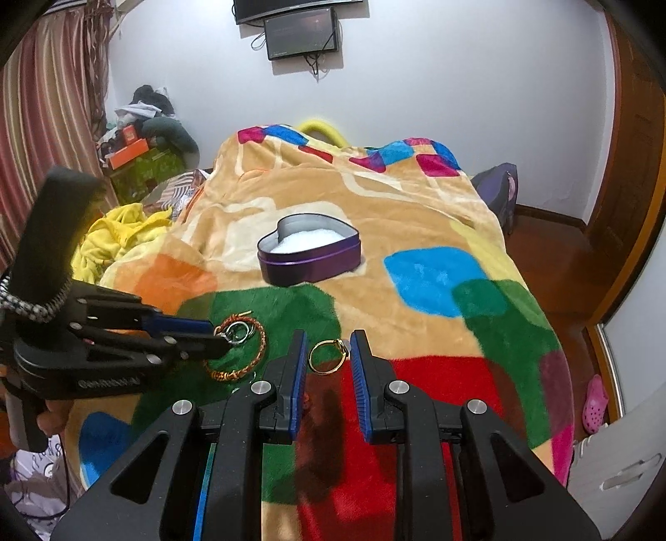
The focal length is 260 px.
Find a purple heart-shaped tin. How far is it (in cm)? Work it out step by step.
Position in the image: (313, 265)
Edge pixels: (258, 255), (360, 240)
Size in pixels = sqrt((360 - 258)^2 + (255 - 240)^2) = 103 px
True size: about 9.9 cm
Depth = focal length * true size / size in pixels = 260 * 9.9 / 103 = 25.0 cm
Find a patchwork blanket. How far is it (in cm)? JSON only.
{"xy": [438, 295], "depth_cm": 21.1}
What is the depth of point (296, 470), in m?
0.117
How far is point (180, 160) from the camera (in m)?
1.589
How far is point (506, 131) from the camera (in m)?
1.063
